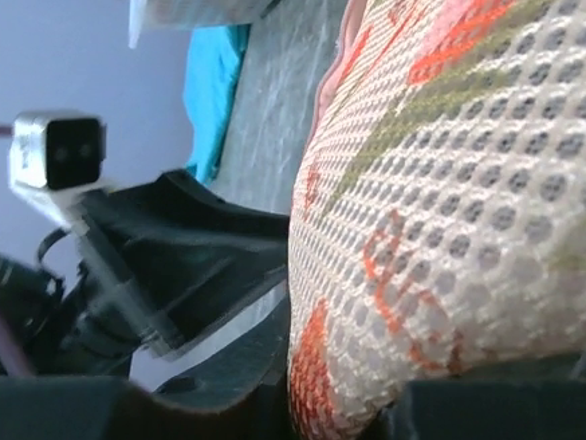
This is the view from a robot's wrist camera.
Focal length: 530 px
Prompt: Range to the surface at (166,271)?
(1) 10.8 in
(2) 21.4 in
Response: 1

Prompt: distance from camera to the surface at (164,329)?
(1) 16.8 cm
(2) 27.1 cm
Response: 2

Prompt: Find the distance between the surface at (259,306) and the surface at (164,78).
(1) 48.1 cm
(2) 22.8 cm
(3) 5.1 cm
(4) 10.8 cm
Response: 1

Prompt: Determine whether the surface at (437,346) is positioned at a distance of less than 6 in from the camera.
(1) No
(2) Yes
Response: 2

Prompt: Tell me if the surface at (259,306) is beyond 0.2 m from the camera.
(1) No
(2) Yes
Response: 2

